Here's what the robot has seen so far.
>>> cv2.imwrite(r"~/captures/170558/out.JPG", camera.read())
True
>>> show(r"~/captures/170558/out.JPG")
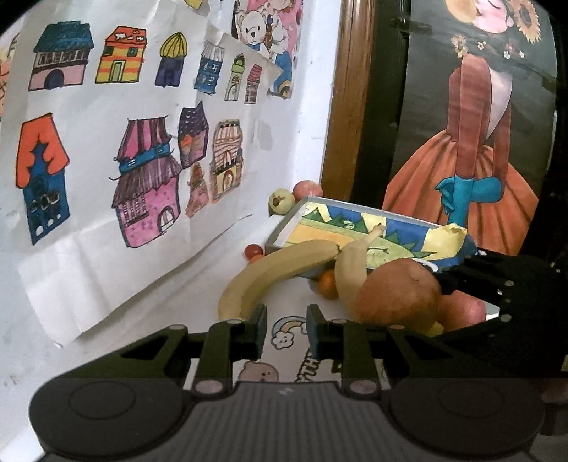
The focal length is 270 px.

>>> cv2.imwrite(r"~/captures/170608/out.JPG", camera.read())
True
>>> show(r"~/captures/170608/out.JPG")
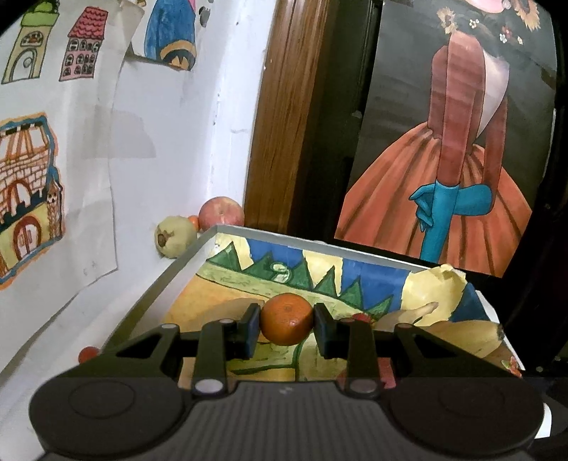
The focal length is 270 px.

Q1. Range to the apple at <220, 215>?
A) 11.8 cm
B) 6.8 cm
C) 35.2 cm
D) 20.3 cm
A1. C

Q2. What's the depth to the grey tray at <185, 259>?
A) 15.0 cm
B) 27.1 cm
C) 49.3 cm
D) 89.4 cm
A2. B

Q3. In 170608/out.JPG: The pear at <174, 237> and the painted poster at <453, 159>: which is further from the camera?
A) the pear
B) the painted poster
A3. B

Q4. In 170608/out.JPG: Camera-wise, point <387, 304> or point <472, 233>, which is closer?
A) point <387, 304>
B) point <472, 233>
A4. A

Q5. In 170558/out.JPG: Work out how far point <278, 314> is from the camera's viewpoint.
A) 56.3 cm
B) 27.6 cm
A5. B

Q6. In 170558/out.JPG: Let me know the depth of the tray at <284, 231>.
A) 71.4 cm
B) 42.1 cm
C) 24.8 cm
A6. B

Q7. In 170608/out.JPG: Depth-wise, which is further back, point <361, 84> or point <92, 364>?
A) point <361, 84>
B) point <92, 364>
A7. A

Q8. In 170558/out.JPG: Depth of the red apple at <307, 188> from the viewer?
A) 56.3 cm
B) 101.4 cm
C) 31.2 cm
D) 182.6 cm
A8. A

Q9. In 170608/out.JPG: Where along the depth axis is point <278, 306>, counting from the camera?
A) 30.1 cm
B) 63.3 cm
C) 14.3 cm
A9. C

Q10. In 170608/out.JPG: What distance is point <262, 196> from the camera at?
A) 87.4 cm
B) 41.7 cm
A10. B

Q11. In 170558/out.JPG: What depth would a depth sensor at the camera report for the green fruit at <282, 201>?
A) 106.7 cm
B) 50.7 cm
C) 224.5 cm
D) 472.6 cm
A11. B

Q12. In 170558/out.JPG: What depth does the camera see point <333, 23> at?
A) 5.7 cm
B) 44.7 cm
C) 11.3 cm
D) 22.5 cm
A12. B

